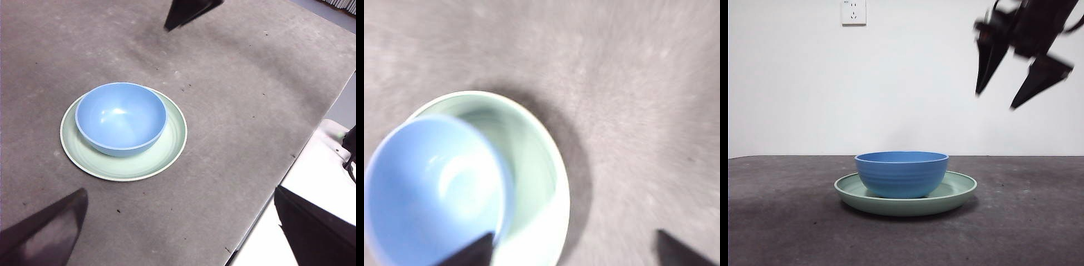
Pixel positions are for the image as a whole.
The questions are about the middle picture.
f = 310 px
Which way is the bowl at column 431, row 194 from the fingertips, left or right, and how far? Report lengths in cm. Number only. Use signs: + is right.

-13.6

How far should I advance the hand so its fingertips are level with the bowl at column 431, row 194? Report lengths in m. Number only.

0.163

